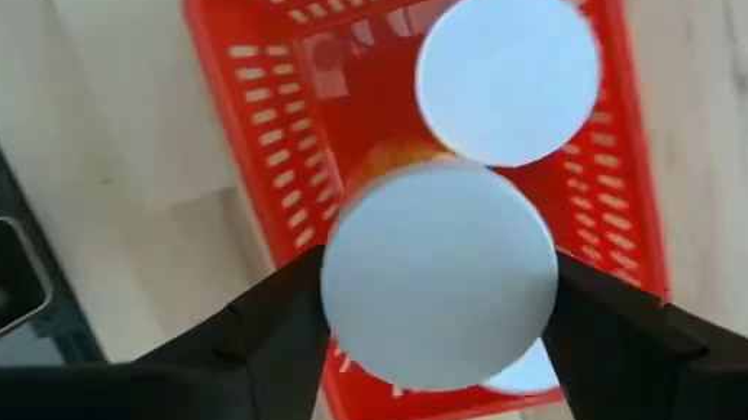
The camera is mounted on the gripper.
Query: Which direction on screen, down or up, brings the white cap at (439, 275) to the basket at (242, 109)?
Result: Up.
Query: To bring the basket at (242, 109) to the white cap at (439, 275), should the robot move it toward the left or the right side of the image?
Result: Right.
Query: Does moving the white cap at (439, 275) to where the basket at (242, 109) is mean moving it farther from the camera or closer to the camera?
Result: Farther.
